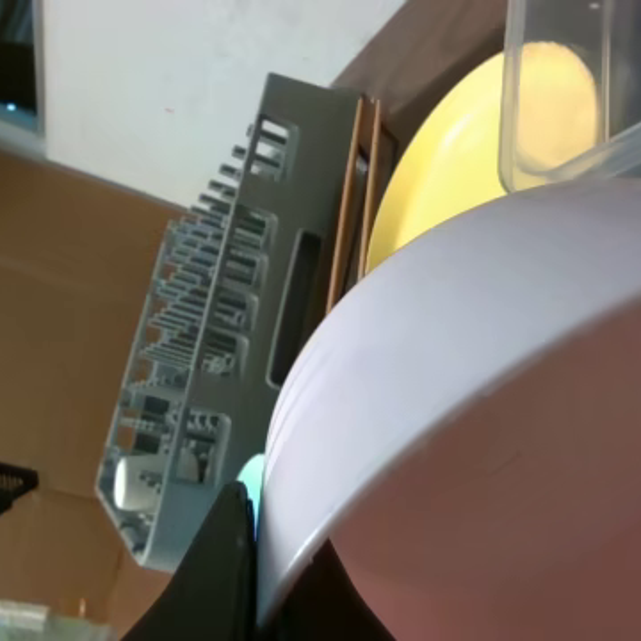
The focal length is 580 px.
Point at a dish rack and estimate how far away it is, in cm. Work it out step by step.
Position in the image: (237, 287)
Edge pixels: (159, 568), (297, 82)
Size in pixels = √((297 − 159)² + (568 − 82)²) = 505 px
Physical size ≈ 45.7 cm
Depth = focal length × physical size ÷ size in pixels = 580 × 45.7 ÷ 505 = 52.5 cm
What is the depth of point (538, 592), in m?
0.142
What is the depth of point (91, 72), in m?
0.811
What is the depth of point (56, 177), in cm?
113.1
